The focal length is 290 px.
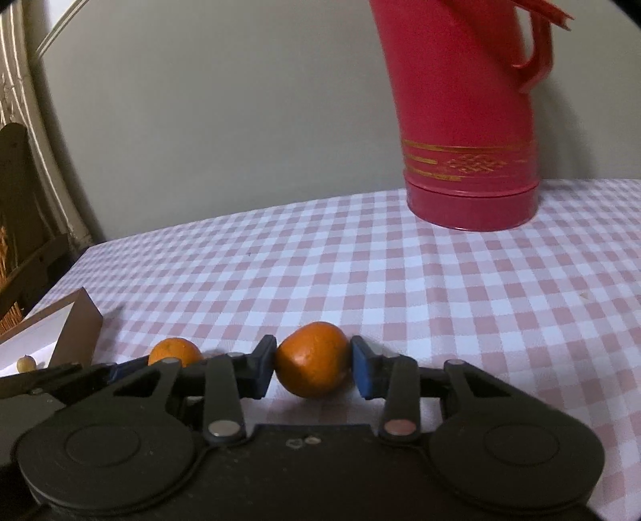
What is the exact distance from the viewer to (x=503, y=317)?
16.2 cm

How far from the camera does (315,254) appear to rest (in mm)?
280

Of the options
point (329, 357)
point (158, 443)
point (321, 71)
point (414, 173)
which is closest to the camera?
point (158, 443)

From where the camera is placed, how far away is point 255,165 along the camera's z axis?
0.42 m

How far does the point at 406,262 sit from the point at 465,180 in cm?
9.1

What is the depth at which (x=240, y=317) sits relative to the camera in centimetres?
23.1

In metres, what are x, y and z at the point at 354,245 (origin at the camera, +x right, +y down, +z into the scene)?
(0.038, -0.024, 0.275)

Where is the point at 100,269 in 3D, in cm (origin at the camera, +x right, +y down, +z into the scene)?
(-36.5, -0.5, 41.8)

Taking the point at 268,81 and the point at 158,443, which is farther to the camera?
the point at 268,81

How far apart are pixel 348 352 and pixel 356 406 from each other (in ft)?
0.12

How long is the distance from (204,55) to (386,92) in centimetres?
26.3

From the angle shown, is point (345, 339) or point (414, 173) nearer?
point (345, 339)

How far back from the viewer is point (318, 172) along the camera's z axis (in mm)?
403

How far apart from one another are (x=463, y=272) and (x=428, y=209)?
8.9 cm

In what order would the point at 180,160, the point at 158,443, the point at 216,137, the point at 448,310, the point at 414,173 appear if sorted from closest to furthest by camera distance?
the point at 158,443, the point at 448,310, the point at 414,173, the point at 216,137, the point at 180,160

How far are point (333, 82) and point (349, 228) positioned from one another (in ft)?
0.64

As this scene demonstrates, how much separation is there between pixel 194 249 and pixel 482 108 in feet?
1.16

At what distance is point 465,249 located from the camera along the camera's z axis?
22.8 centimetres

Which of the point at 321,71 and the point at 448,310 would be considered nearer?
the point at 448,310

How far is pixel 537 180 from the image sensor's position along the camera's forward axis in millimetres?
224

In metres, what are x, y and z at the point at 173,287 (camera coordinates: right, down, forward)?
(-0.151, 0.017, 0.298)

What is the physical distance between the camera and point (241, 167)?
1.395 ft

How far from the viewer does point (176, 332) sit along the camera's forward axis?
0.23 metres
